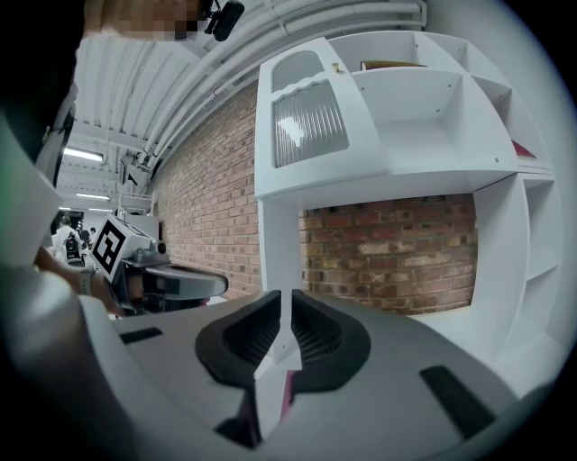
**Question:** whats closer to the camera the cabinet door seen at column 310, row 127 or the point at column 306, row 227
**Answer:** The cabinet door seen at column 310, row 127.

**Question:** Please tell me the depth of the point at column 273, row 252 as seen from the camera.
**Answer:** 365 mm.

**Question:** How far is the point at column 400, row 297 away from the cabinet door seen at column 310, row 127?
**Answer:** 661 mm.

